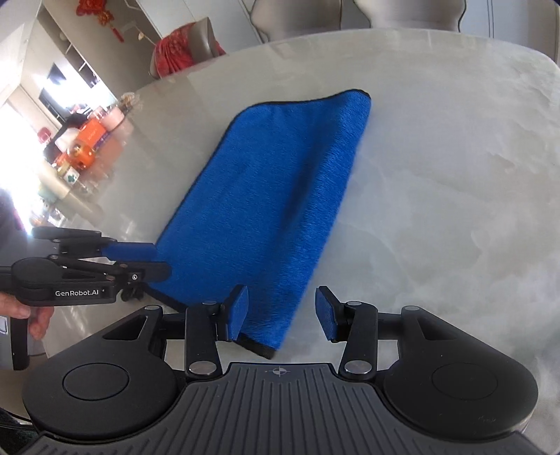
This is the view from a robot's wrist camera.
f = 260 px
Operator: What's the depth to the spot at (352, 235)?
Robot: Maybe 8.1 inches.
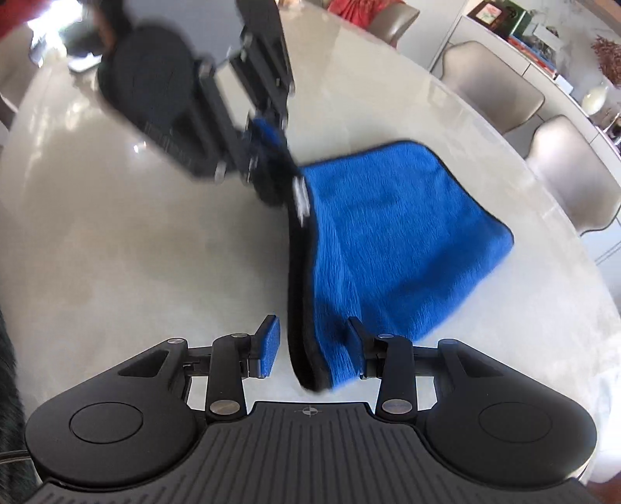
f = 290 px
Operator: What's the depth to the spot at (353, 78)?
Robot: Maybe 17.0 inches.
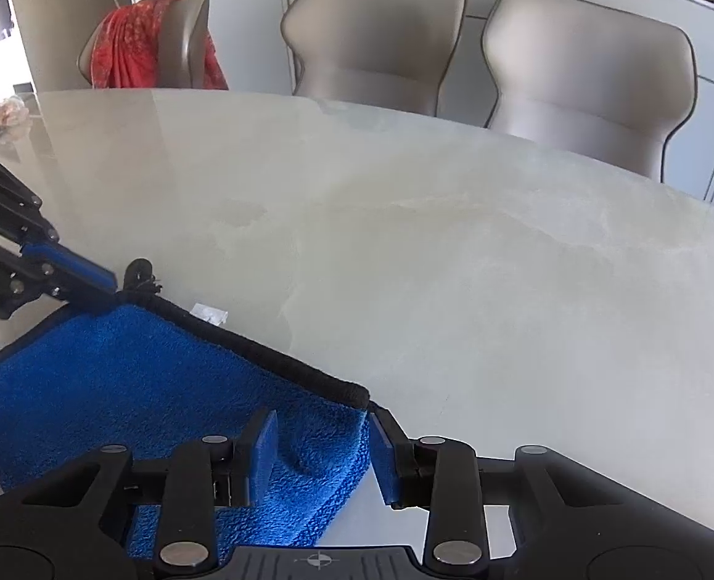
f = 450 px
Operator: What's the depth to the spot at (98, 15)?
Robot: Maybe 91.3 inches.
